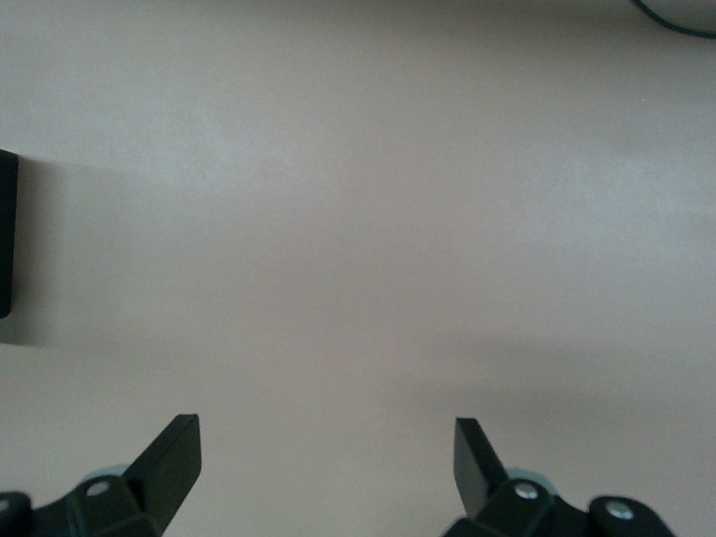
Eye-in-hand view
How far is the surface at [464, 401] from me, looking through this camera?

about 59.3 centimetres

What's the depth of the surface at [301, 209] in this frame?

about 57.2 centimetres

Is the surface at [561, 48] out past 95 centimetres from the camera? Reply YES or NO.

NO

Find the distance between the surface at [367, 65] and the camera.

about 55.4 centimetres

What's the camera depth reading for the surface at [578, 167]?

about 56.4 centimetres

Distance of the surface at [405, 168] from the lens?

about 56.6 centimetres

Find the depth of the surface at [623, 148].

about 56.1 centimetres

